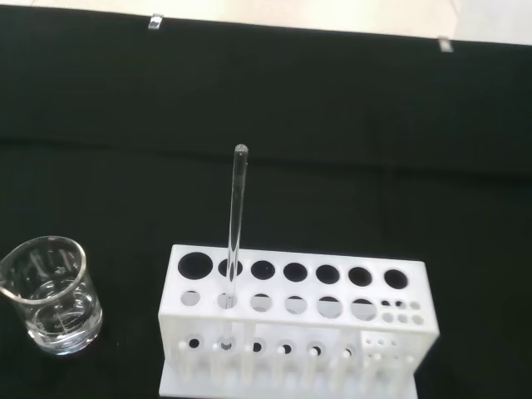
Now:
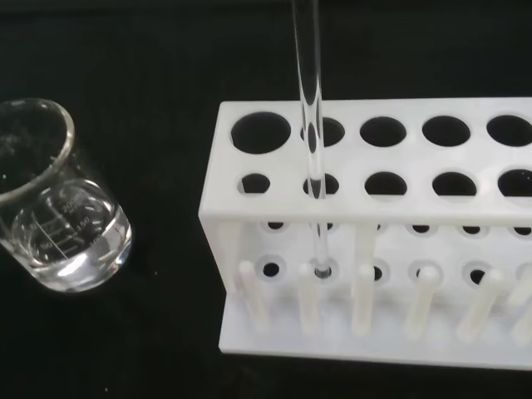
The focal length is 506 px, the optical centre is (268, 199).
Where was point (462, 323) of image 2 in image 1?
[301, 378]
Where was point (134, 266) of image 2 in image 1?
[104, 338]
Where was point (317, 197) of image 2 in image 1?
[225, 307]
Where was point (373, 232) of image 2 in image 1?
[253, 327]
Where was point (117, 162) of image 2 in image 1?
[91, 263]
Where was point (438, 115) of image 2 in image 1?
[292, 262]
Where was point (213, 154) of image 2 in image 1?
[167, 277]
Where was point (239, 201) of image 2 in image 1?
[182, 308]
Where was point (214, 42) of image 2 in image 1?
[162, 177]
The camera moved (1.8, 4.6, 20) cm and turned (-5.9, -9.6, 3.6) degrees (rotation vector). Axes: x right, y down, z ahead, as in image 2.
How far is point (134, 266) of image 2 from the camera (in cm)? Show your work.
In image 1: (104, 338)
Lens distortion: small
With the camera's turn undone = (104, 338) rotated by (5.9, 9.6, -3.6) degrees = (203, 286)
Shift in x = 203 - 134 = 69 px
Pixels from centre = 203 - 268 = -65 px
Depth = (focal length * move right - pixels from centre * move ahead) / shift = (506 * 1.8 - (-65) * 20) / 69 = (910.8 - (-1300)) / 69 = 2210.8 / 69 = 32.0 cm
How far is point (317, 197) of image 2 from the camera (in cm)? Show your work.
In image 1: (225, 307)
Lens distortion: small
With the camera's turn undone = (225, 307) rotated by (5.9, 9.6, -3.6) degrees = (315, 253)
Shift in y = 253 - 197 = 56 px
Pixels from centre = 253 - 199 = 54 px
Depth = (focal length * move down - pixels from centre * move ahead) / shift = (506 * 4.6 - 54 * 20) / 56 = (2327.6 - 1080) / 56 = 1247.6 / 56 = 22.3 cm
